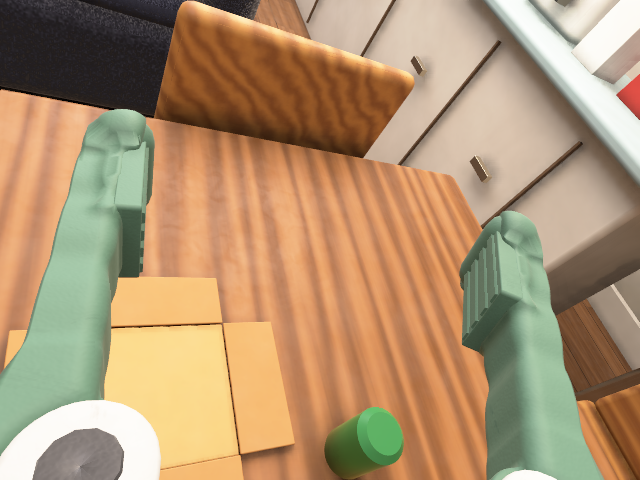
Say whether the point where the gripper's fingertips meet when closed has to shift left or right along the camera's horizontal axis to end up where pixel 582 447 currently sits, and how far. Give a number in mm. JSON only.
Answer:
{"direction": "right", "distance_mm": 46}

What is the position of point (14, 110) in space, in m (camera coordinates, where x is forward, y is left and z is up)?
(0.548, 0.387, 0.164)

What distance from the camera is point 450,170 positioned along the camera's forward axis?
5.462 feet

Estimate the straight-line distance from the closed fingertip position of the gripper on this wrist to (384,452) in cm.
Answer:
35.2

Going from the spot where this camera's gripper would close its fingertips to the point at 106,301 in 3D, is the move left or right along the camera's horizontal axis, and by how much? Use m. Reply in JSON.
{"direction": "left", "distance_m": 0.038}

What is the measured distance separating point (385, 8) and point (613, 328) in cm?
203.2

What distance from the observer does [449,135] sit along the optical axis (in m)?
1.681

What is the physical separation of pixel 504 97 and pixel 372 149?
0.743 metres

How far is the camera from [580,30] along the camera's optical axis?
1438 mm

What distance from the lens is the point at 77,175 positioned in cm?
9.7

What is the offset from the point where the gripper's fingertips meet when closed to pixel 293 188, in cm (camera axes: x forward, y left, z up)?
(56.3, 4.4, 7.1)

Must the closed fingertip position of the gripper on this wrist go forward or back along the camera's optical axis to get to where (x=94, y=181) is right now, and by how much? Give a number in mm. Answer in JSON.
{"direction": "back", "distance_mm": 38}

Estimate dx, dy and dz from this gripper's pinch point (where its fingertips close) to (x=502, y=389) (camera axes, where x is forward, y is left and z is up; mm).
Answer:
(-42, -39, -44)

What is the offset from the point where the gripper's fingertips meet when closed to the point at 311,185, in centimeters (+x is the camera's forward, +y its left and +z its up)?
(58.8, 1.5, 7.9)

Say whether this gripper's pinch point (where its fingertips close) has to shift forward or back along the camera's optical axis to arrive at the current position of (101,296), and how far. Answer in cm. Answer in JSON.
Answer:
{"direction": "back", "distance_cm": 6.1}

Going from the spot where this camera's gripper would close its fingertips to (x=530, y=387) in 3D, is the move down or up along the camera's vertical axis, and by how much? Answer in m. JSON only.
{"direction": "down", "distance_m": 0.041}

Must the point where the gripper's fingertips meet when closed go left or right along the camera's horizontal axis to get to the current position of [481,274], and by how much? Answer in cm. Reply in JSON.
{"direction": "right", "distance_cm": 4.5}

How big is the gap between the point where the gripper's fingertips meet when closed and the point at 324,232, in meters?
0.535

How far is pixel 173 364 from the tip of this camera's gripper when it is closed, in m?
0.373

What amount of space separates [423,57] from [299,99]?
4.313 ft
